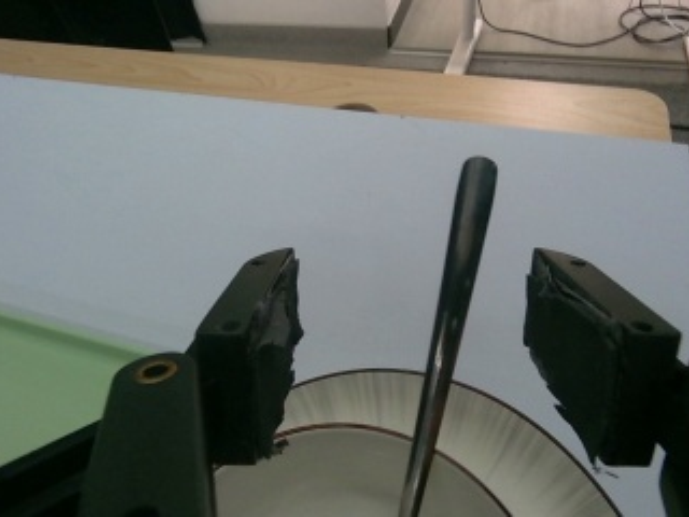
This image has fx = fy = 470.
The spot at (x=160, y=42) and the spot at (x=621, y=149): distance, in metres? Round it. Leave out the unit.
1.34
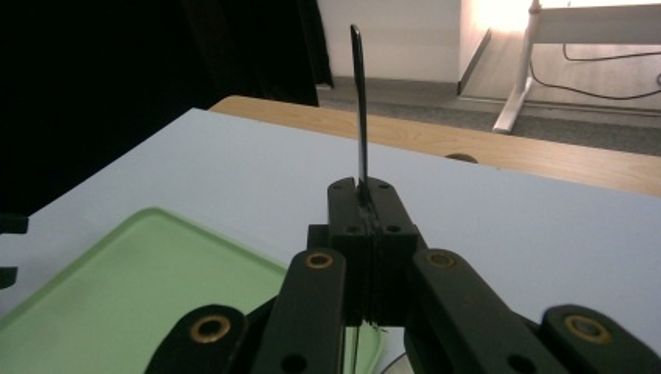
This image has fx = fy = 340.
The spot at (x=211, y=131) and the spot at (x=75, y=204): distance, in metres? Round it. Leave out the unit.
0.24
